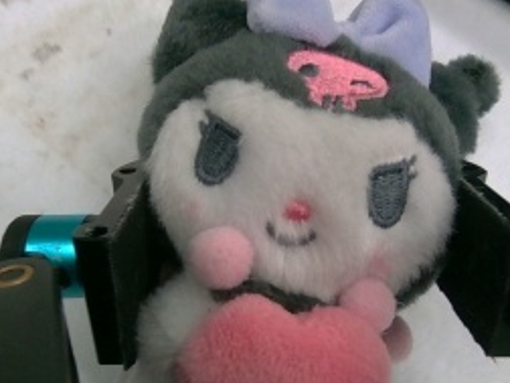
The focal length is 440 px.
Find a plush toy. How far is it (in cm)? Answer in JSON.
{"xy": [308, 126], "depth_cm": 7.8}
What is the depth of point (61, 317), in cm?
6.2
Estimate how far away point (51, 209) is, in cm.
12.2
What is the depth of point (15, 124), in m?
0.130
